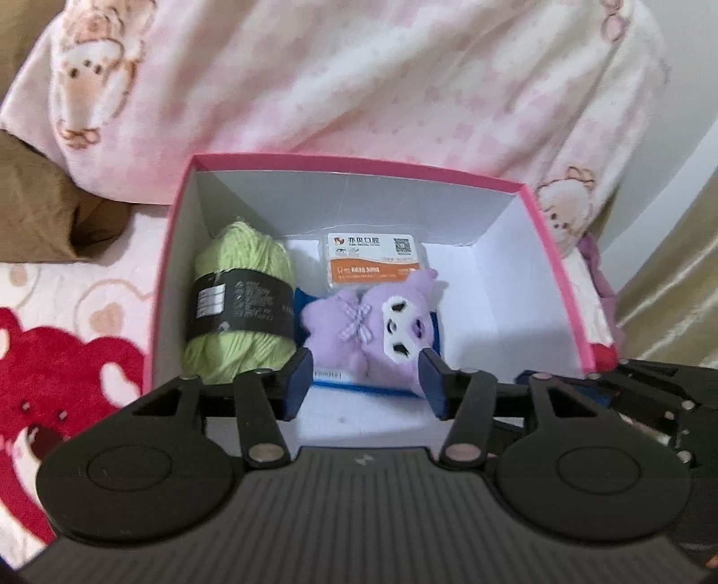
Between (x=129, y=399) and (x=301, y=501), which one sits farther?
(x=129, y=399)

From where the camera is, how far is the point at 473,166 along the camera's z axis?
10.97 inches

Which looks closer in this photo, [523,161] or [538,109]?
[538,109]

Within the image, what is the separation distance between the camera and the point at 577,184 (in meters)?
0.30

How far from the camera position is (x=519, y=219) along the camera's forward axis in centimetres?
28.5

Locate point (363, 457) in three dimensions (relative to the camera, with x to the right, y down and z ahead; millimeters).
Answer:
(0, 36, 59)

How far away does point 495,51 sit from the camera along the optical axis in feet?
0.70

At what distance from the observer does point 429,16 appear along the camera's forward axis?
0.19 meters

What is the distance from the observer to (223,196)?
24.3 cm

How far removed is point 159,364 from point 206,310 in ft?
0.18

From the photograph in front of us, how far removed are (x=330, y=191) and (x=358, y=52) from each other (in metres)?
0.11

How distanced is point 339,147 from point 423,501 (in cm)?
26.1

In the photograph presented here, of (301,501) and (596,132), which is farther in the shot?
(596,132)

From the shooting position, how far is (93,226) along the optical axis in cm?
24.4

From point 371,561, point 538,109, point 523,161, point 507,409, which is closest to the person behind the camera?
point 371,561

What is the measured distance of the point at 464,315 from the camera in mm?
321

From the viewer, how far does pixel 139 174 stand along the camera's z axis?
22.2 cm

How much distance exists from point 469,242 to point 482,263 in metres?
0.03

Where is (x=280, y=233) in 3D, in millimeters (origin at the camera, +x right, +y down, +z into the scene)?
(-74, -39, 300)

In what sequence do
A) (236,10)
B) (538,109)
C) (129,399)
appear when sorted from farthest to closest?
1. (538,109)
2. (129,399)
3. (236,10)

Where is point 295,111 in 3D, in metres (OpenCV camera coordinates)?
(-0.050, -0.126, 0.230)

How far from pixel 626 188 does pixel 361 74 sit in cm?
71.7

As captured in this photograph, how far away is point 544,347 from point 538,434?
22.4 centimetres
